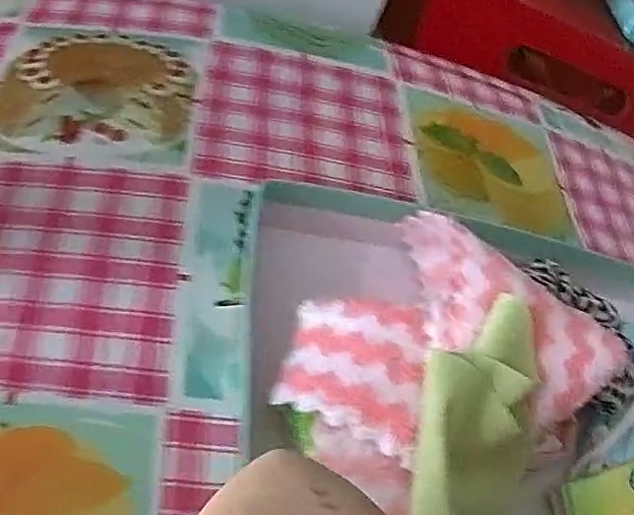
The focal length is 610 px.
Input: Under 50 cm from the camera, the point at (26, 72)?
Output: Yes
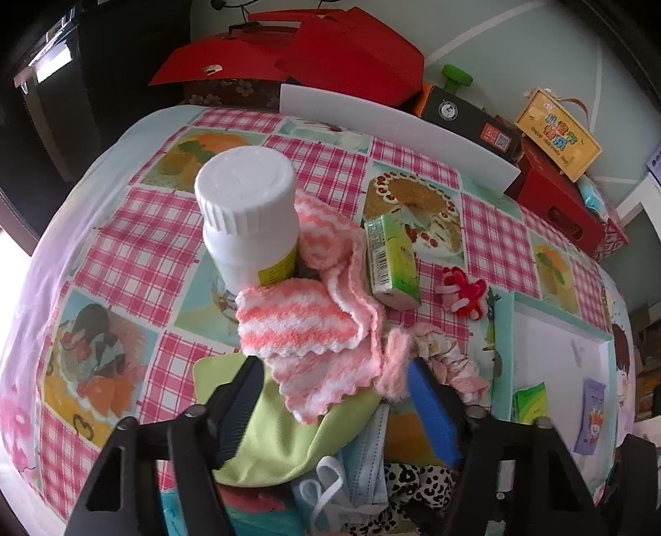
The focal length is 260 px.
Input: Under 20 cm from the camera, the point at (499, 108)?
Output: No
